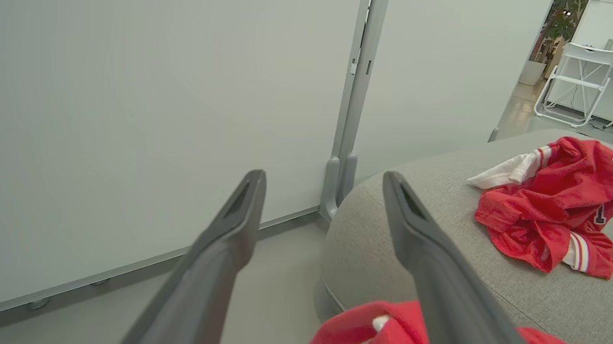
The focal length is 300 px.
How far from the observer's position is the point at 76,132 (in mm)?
441

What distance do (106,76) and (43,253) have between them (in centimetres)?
32.5

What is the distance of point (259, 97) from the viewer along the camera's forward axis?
59.3 cm

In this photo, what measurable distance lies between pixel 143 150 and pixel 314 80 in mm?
371

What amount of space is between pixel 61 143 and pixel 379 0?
66.9cm

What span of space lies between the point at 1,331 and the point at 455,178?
34.22 inches

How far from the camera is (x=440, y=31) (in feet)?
2.662

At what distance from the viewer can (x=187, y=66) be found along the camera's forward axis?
0.487 m

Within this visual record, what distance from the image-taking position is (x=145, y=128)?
1.627ft

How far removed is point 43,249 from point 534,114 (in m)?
3.878

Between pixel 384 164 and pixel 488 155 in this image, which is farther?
pixel 384 164

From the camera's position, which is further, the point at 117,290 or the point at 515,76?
the point at 515,76

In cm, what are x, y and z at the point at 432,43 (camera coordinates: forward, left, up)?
(81.6, -36.4, 37.0)

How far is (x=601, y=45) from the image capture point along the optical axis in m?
2.570

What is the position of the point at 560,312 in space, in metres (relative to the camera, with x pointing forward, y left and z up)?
(0.310, -0.284, -0.159)

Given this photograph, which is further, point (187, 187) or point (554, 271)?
point (187, 187)

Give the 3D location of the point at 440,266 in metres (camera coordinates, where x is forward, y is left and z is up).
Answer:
(0.070, -0.033, -0.023)

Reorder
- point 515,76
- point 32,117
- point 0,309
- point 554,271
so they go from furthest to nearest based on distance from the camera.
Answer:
1. point 515,76
2. point 0,309
3. point 32,117
4. point 554,271

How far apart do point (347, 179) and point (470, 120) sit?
0.669 metres

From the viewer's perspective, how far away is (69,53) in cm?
39.1

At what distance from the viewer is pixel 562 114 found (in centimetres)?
289.8

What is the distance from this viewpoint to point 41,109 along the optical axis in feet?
1.322

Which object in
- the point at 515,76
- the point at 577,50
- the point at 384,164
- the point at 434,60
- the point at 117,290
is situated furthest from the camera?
the point at 577,50
